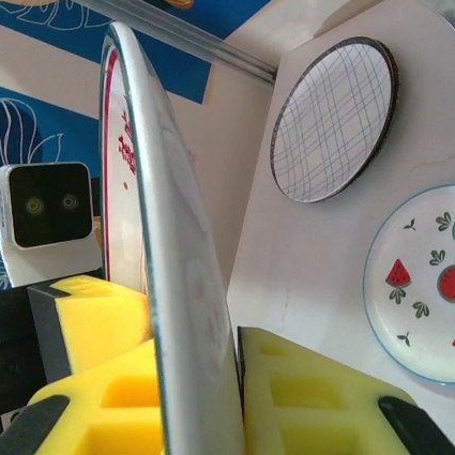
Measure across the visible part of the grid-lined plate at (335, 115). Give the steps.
Real span ≈ 25.9 cm
Opposite edges: (295, 199), (374, 41)
Span in pixels = sqrt((374 - 295)^2 + (199 - 41)^2) = 177 px
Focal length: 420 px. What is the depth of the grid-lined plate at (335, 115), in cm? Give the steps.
Depth = focal length * real span / span in pixels = 420 * 25.9 / 177 = 61.5 cm
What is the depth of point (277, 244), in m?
0.747
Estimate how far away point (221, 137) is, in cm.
93.5
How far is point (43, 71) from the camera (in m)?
0.775
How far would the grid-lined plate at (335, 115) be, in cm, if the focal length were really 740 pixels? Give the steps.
Depth = focal length * real span / span in pixels = 740 * 25.9 / 177 = 108.3 cm
